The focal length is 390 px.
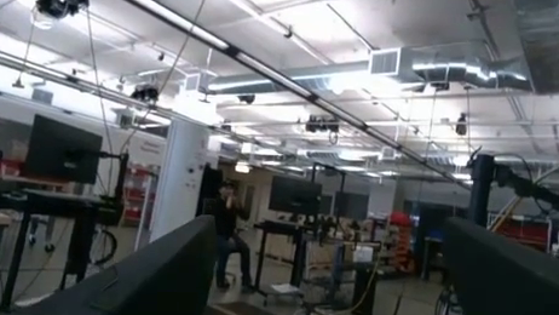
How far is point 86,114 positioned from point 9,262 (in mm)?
1834

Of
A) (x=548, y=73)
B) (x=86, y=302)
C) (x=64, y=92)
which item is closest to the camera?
(x=86, y=302)

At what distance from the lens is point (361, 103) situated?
3967 mm

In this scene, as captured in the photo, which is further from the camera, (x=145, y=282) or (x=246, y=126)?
(x=246, y=126)

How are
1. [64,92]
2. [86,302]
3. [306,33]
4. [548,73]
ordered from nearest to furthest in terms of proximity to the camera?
[86,302], [548,73], [306,33], [64,92]

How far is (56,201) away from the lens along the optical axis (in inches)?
80.48

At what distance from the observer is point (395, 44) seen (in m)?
2.970

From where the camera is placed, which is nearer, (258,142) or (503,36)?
(503,36)

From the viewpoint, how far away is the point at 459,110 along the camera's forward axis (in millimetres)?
3814

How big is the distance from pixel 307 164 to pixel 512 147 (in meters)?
2.176

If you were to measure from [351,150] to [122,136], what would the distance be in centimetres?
225.9

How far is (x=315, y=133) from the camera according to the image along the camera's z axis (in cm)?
405.4

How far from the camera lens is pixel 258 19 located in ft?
9.697

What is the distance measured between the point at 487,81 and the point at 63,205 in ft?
8.884

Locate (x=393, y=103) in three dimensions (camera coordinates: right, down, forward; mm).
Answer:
(1157, -544, 3926)

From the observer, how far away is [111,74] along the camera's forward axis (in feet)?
13.379

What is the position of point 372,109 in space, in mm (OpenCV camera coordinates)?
(953, -491, 4003)

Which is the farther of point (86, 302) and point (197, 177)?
point (197, 177)

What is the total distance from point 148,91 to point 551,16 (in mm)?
3359

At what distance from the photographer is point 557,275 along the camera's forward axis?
6.7 cm

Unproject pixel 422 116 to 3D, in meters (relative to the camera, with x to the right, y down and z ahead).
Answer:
(1.494, -0.423, 4.026)

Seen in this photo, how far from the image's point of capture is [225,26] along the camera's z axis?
3130mm

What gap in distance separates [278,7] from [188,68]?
1.384 meters
